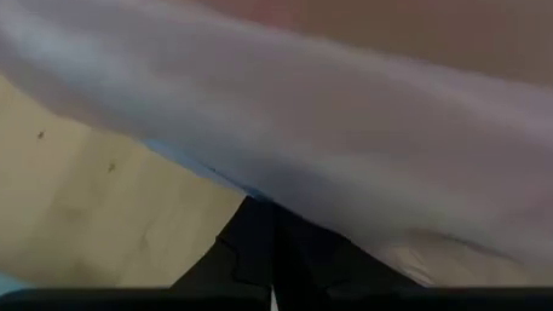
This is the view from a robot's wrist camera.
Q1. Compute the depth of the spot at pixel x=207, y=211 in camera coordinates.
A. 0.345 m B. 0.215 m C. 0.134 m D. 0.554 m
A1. A.

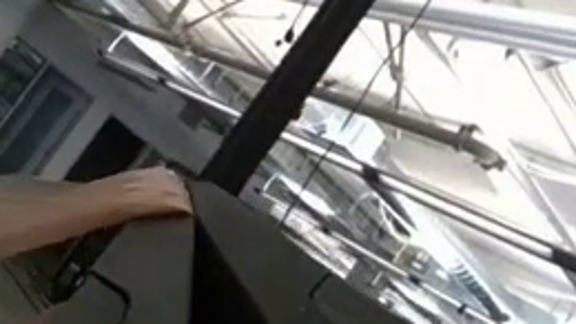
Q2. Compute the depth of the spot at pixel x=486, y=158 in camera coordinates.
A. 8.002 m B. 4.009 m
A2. B.

